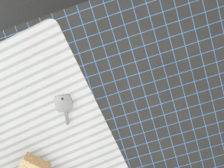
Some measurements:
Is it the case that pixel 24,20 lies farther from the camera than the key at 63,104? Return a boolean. true
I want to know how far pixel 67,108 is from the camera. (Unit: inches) About 17.4 in.
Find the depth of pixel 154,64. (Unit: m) Estimated at 0.437 m.
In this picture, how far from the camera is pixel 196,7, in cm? It's 42.0 cm away.
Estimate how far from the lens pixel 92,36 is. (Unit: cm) It's roughly 42.2 cm from the lens.
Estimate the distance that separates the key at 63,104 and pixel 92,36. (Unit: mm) It's about 112 mm.
